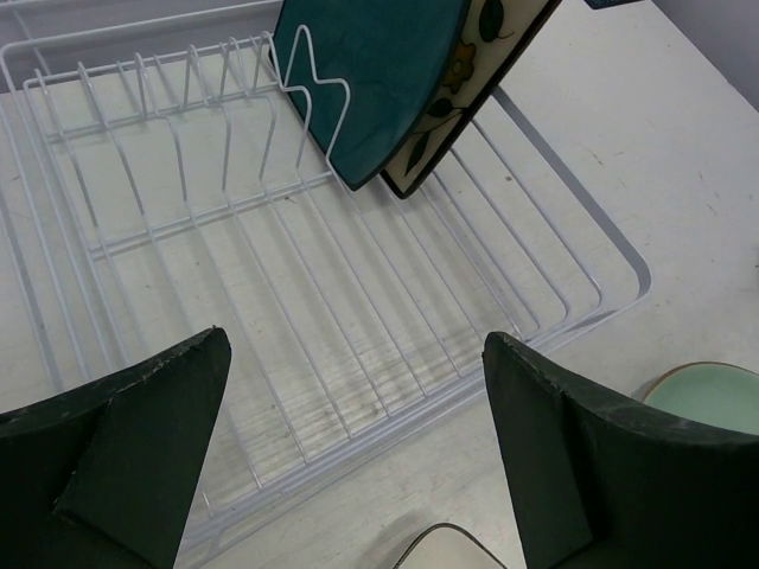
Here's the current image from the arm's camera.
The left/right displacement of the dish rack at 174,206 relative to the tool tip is 0.145 m left.
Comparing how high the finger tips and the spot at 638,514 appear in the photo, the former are higher.
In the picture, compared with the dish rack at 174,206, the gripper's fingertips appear lower.
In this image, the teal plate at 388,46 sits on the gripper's right.
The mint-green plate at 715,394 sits 0.372 m from the gripper's fingertips.
